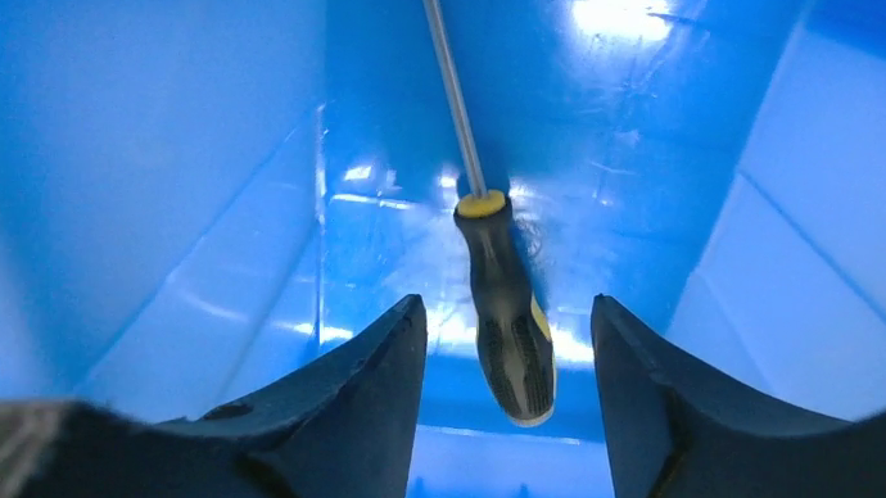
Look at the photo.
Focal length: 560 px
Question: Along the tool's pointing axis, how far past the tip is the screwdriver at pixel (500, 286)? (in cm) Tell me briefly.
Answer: Approx. 1.9 cm.

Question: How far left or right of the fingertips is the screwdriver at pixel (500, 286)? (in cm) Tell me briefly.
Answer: Looks like 0.4 cm to the left.

